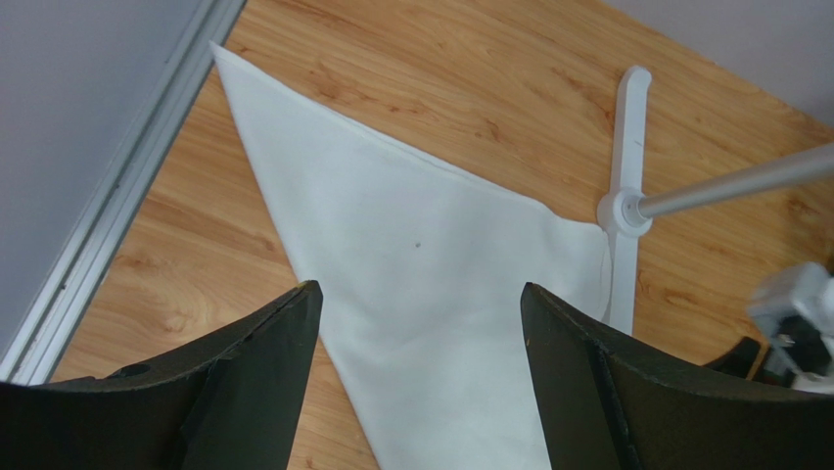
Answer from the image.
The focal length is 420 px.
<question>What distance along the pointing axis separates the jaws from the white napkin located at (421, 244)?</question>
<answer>188 mm.</answer>
